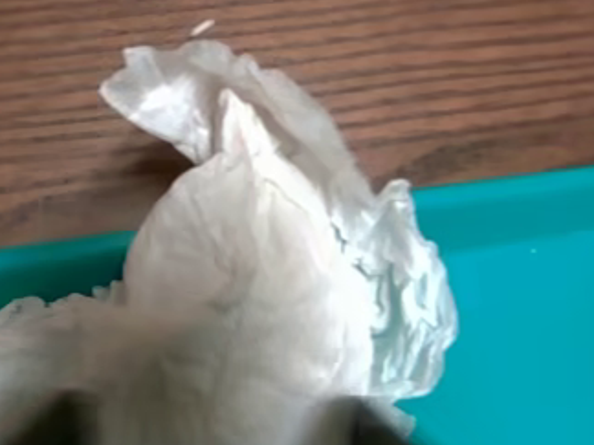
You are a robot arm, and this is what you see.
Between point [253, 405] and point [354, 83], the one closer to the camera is point [253, 405].
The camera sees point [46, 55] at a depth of one hundred forty-one millimetres.
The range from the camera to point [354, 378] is ninety-four millimetres.
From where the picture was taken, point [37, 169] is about one hundred thirty-six millimetres away.
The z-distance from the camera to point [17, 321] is ninety-five millimetres.
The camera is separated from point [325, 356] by ninety millimetres.
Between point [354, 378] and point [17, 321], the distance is fifty-six millimetres.
